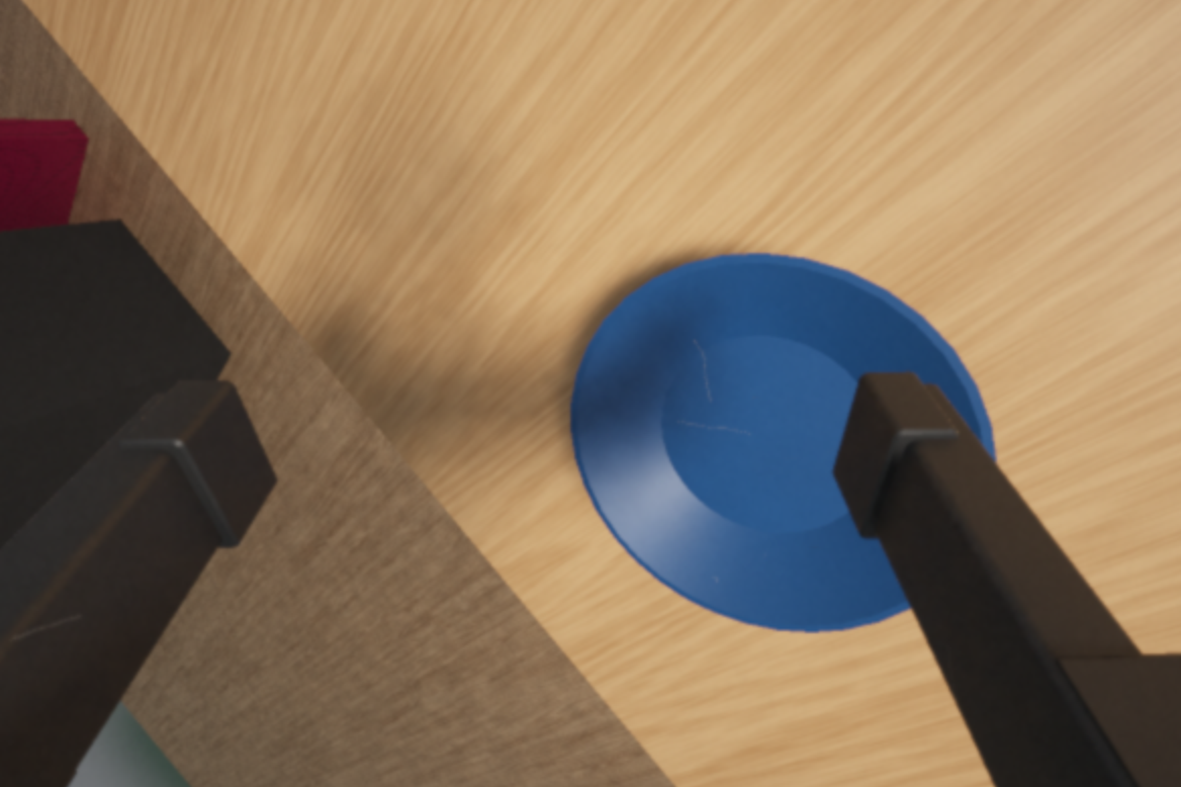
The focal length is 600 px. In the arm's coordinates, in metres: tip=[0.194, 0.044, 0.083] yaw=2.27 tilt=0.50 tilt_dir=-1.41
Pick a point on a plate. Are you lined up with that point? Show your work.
Plate: pixel (751, 433)
Going straight down, the gripper lands at: (709, 298)
Offset right in the picture ≈ 0.016 m
Offset up in the picture ≈ -0.053 m
Picture right, in the arm's axes = (cos(yaw), sin(yaw)) = (cos(2.27), sin(2.27)) = (-0.644, 0.765)
Picture up, in the arm's axes = (-sin(yaw), cos(yaw)) = (-0.765, -0.644)
Move = offset right × picture right + offset up × picture up = 0.016 × (-0.644, 0.765) + (-0.053) × (-0.765, -0.644) = (0.030, 0.046) m
Goal = tip + move = (0.194, 0.044) + (0.030, 0.046) = (0.224, 0.090) m
Distance to move = √(0.030² + 0.046²) = 0.055 m
Lined up (within 0.02 m)? 0.055 ≥ 0.02, so no
